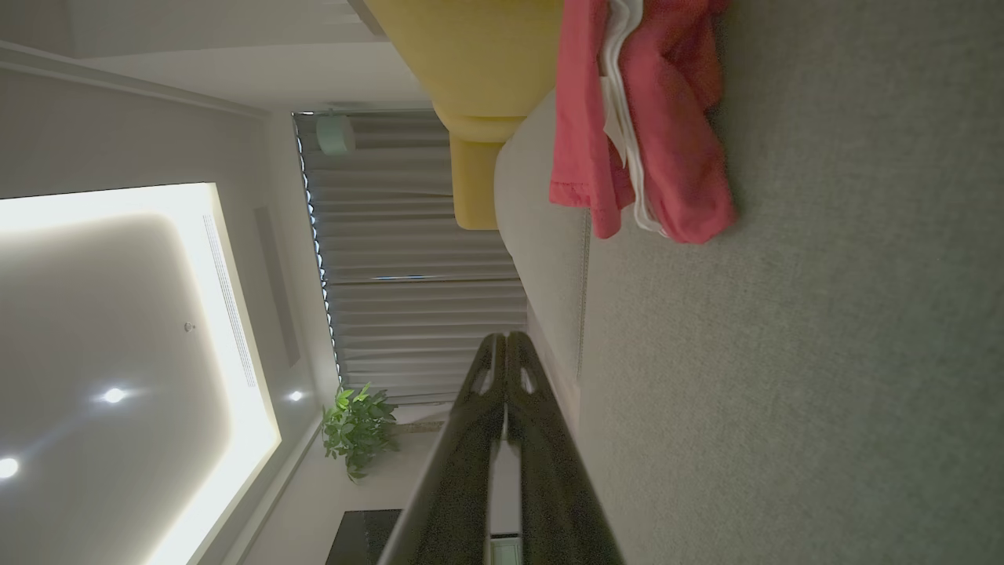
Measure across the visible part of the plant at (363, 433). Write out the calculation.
Actual span ≈ 63.6 cm
Edge pixels: (335, 399), (379, 452)
Span in the image = sqrt((379 - 335)^2 + (452 - 399)^2) = 69 px
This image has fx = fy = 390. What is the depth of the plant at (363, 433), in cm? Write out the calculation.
Distance from the camera = focal length * actual span / span in the image = 390 * 63.6 / 69 = 359.5 cm
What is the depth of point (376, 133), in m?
3.441
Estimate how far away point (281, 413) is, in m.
3.511
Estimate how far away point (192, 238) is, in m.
2.454
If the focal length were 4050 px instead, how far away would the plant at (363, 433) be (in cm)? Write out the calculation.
Distance from the camera = focal length * actual span / span in the image = 4050 * 63.6 / 69 = 3733.0 cm
